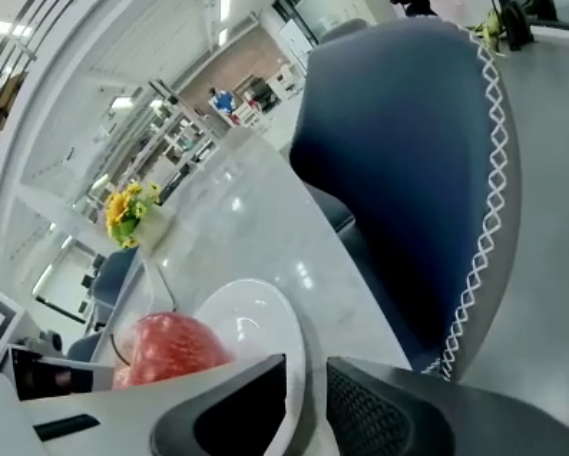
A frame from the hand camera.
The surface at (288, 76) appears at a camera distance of 552.1 centimetres.
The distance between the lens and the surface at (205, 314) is 18.2 centimetres.
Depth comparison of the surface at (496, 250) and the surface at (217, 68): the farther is the surface at (217, 68).
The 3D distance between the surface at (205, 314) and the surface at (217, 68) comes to 645.2 centimetres.
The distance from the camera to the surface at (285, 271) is 16.6 centimetres.
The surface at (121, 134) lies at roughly 228.9 centimetres from the camera.
